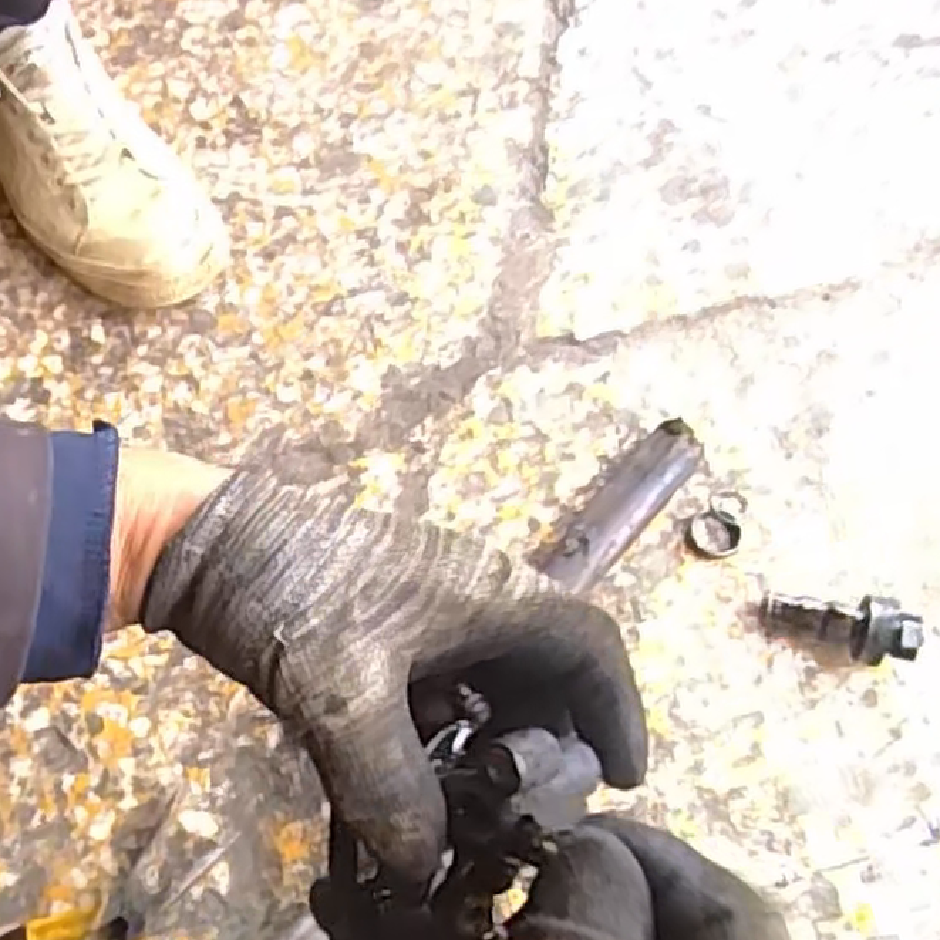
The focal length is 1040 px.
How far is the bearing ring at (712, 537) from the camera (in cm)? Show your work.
Opposite edges: (683, 534), (742, 534)
Real span ≈ 3.1 cm
Span in the image = 742 - 683 = 59 px
Distance = focal length × real span / span in the image = 1040 × 3.1 / 59 = 54.6 cm
